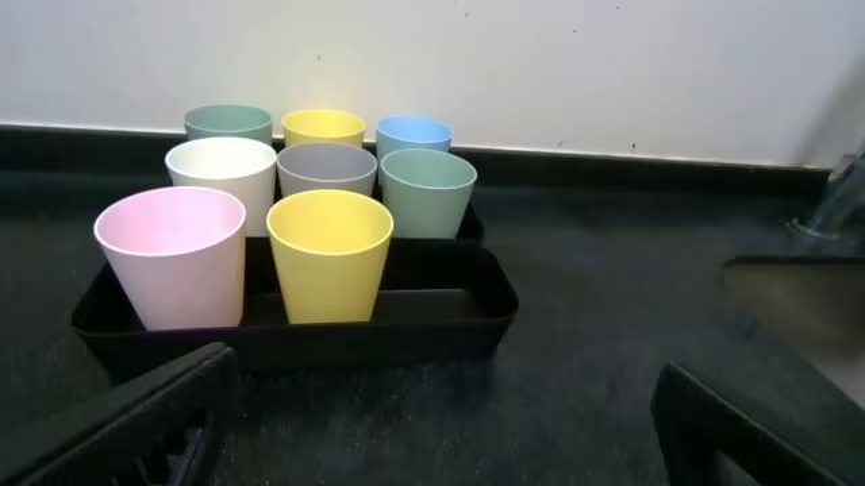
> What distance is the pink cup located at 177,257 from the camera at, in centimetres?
22.0 centimetres.
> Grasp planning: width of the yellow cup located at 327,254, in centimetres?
6.1 centimetres.
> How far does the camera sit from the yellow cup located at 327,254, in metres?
0.226 metres.
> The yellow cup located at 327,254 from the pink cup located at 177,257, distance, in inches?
3.0 inches.
